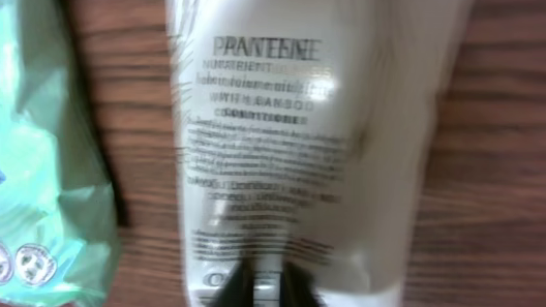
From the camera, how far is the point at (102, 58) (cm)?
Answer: 10.8 centimetres.
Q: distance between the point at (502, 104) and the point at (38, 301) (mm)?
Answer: 155 millimetres.
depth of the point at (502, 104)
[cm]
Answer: 9.0 centimetres.
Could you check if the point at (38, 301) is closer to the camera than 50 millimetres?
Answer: No.
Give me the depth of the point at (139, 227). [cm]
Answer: 13.2 centimetres.
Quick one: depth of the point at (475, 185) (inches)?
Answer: 3.9 inches.
